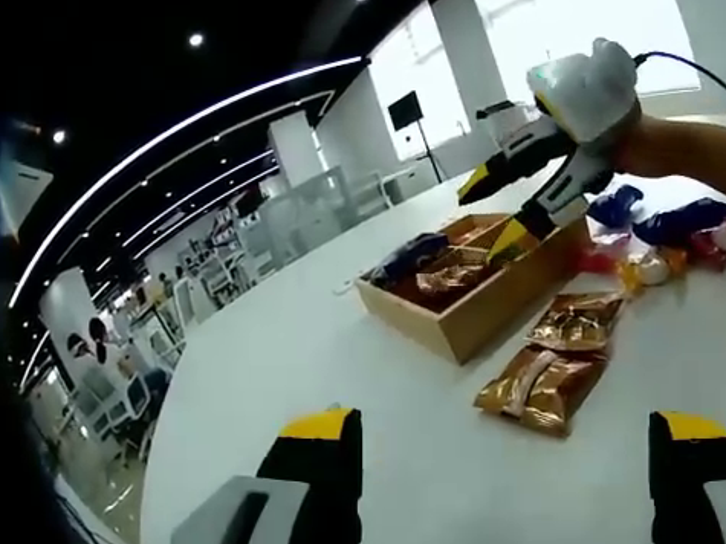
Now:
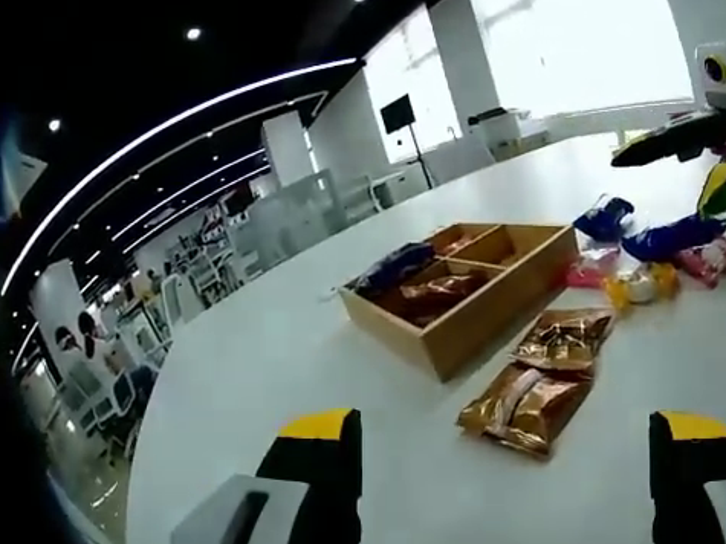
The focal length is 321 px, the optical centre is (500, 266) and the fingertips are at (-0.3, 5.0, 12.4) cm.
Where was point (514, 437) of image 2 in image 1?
[530, 416]
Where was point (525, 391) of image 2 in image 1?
[540, 372]
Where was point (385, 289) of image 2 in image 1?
[400, 280]
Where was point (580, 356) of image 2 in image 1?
[593, 337]
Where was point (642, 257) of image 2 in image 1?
[652, 241]
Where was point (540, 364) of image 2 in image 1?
[555, 346]
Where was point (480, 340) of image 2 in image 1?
[496, 323]
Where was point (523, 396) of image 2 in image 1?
[539, 376]
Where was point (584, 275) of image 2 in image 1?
[596, 260]
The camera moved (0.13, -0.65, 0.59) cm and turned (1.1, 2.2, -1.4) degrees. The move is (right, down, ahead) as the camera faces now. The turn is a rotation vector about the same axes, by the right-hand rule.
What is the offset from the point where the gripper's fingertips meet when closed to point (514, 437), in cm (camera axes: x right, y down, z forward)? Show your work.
Match in image 1: (530, 416)
Lens distortion: too large to triangulate
Depth by eye: about 16.0 cm
Right of the camera: about 0.8 cm
Down from the camera: about 9.5 cm
Offset = (right, down, depth) - fingertips = (0.8, 9.5, 16.0) - (-0.3, 5.0, 12.4) = (1.1, 4.5, 3.6) cm
Would closing now pinch that exact spot? no
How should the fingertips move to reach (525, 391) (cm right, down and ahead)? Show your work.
Match in image 1: (540, 372)
Lens distortion: too large to triangulate
Depth by eye: about 18.4 cm
Right of the camera: about 1.5 cm
Down from the camera: about 7.6 cm
Offset = (right, down, depth) - fingertips = (1.5, 7.6, 18.4) - (-0.3, 5.0, 12.4) = (1.8, 2.6, 6.0) cm
Would closing now pinch that exact spot? no
